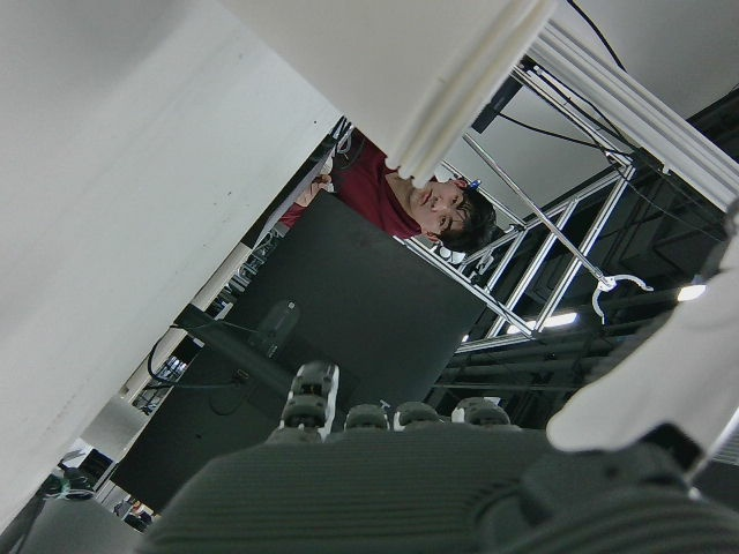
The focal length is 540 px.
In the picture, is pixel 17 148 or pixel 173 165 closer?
pixel 17 148

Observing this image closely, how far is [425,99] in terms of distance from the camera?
6.11 inches

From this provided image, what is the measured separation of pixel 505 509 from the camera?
8.3cm

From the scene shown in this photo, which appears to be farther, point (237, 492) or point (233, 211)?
point (233, 211)

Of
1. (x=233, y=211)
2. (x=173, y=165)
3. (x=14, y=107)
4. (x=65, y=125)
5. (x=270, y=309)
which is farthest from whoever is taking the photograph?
(x=270, y=309)

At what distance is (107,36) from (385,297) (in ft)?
2.12

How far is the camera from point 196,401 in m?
0.78

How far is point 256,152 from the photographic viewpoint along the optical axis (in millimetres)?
450

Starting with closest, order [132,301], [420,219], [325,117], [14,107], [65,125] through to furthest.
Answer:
[14,107] < [65,125] < [132,301] < [325,117] < [420,219]

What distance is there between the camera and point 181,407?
2.540ft

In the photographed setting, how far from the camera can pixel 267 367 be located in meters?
0.70

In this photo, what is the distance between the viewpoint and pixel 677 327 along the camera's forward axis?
0.297 ft

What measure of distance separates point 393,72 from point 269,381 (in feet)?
1.96

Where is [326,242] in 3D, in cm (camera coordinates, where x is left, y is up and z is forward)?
(6.9, 5.7, 82.0)

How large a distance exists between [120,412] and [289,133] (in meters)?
0.59

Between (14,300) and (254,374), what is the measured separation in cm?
47.1

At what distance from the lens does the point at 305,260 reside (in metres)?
0.81

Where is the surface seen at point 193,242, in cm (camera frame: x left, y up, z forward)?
(15.1, 3.2, 45.5)

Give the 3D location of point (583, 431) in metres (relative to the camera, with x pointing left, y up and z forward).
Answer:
(-0.036, -0.025, 0.090)

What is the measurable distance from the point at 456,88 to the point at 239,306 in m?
0.69

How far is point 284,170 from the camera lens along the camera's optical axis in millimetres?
587

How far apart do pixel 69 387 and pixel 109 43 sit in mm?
308

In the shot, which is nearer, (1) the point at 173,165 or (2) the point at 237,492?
(2) the point at 237,492
